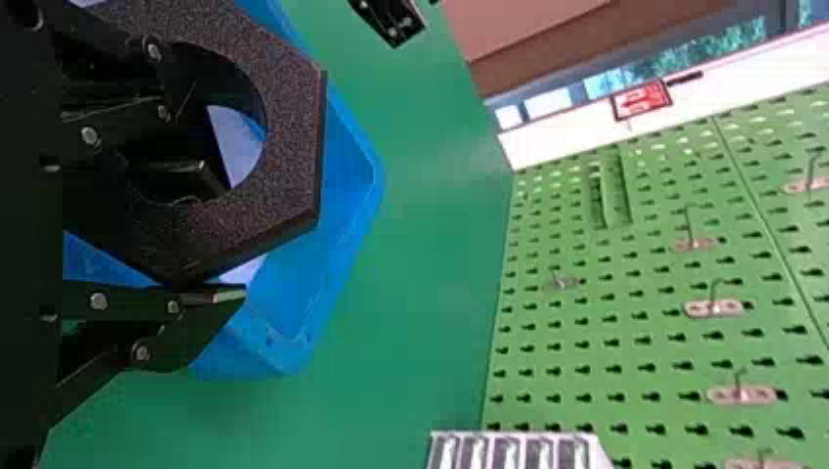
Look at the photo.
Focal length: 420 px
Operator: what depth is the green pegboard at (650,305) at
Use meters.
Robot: around 0.739 meters
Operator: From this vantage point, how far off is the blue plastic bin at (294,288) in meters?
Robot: around 0.340 meters
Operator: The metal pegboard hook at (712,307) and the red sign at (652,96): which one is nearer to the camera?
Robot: the metal pegboard hook
